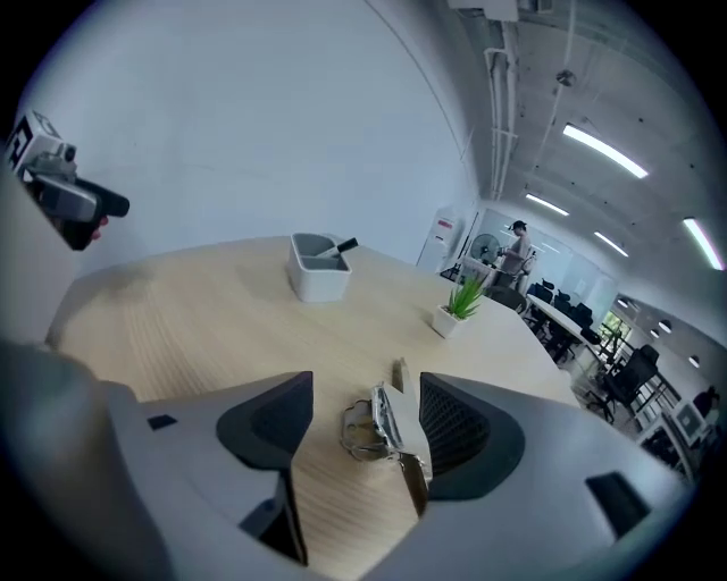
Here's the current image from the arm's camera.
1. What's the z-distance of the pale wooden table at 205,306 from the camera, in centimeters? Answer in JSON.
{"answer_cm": 20.1}
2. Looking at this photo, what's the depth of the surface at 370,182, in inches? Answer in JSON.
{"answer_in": 40.0}
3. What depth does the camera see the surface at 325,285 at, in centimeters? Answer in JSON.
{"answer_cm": 28.9}
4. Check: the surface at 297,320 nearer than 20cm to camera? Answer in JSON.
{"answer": false}
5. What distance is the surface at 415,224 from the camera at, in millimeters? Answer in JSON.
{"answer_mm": 1805}
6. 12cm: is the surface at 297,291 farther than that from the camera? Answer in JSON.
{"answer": true}
